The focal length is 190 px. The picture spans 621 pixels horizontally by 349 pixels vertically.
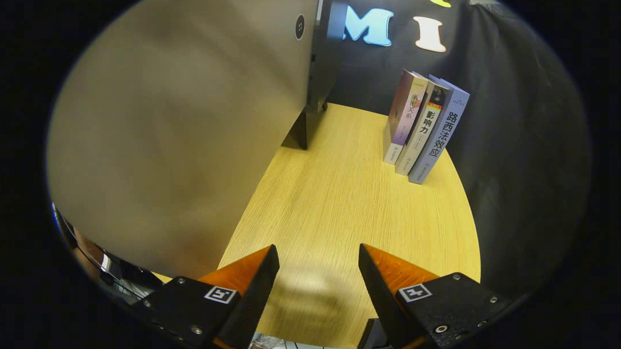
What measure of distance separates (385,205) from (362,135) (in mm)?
237

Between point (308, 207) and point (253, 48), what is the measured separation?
0.255 m

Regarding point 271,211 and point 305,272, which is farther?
point 271,211

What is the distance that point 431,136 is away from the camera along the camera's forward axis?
264mm

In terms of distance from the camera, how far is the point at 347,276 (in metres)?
0.205

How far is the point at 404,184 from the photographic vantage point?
0.332m

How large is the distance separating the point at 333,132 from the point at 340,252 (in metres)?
0.332

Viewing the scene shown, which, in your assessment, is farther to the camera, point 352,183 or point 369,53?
point 369,53

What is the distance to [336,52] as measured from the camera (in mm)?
378

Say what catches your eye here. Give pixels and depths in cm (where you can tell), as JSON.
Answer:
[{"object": "table", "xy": [345, 208], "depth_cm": 28.8}, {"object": "door", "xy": [179, 121]}]

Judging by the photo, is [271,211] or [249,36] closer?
[249,36]

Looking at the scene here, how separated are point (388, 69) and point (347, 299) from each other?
2.822ft

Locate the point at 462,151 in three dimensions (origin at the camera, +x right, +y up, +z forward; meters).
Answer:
(0.638, 0.103, 0.558)

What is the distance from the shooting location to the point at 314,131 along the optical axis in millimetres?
451

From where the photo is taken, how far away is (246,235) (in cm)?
24.4

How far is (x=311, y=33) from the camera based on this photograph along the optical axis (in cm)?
19.2

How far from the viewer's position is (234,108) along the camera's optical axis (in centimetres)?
12.1

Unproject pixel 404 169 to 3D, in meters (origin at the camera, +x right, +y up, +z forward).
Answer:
(0.195, 0.009, 0.342)
